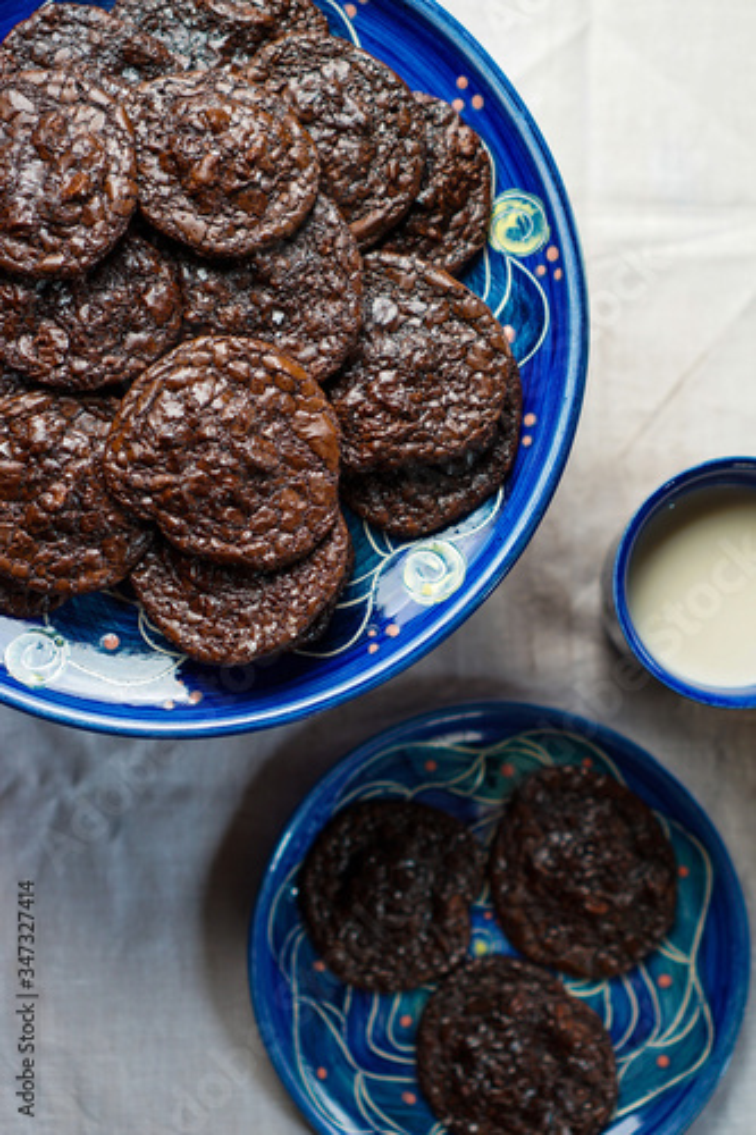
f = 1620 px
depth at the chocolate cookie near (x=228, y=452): 49.4cm.
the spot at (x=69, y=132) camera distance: 48.3cm.
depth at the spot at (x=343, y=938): 60.4cm.
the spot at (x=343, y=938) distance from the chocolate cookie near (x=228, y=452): 20.8cm.
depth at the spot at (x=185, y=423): 49.0cm.
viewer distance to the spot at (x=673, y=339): 62.2cm.
